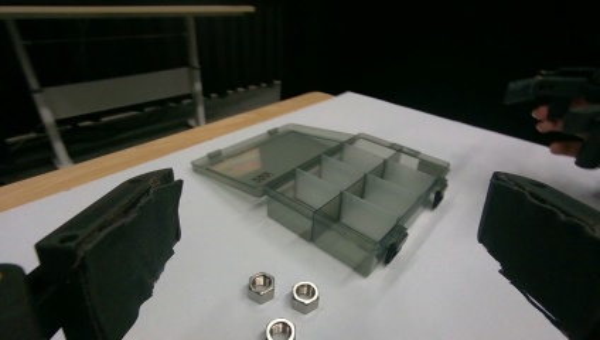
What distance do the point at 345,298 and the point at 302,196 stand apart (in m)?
0.13

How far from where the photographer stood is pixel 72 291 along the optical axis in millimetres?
54

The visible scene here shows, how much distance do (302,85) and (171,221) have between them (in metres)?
1.37

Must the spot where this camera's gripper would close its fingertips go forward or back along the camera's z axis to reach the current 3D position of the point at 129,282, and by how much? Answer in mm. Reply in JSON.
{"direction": "back", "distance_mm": 48}

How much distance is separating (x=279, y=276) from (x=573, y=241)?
232mm

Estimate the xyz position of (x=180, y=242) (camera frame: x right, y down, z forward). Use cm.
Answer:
(-11.6, 7.0, 29.7)

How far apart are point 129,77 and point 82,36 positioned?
589 mm

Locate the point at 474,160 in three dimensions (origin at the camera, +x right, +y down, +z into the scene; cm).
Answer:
(27.2, -1.5, 47.6)

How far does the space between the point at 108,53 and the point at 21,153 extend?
0.80 m

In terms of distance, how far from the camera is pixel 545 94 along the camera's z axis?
355 mm

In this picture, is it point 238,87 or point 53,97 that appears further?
point 238,87

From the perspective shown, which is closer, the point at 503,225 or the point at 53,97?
the point at 503,225

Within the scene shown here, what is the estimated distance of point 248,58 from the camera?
9.081 feet

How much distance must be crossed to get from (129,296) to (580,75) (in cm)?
48.1

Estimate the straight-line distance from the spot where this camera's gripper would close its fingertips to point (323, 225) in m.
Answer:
0.17

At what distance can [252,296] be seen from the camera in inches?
9.67

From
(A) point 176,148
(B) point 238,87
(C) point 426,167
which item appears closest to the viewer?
(C) point 426,167

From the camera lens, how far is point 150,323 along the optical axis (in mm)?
226

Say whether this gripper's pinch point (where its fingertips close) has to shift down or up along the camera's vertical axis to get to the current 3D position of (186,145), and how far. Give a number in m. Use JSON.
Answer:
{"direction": "up", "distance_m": 0.048}

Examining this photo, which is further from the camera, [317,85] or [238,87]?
[238,87]

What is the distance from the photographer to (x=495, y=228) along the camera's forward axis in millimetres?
82

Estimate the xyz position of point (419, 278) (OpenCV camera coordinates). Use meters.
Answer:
(0.108, 0.097, 0.276)

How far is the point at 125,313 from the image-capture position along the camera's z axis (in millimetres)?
64

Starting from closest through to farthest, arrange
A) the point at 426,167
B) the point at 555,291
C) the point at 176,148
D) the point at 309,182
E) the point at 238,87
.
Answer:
the point at 555,291 < the point at 309,182 < the point at 426,167 < the point at 176,148 < the point at 238,87

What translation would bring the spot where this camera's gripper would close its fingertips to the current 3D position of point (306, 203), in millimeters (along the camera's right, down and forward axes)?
(-2, 31, 242)

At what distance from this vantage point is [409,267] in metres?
0.29

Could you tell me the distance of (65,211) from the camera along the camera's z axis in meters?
0.33
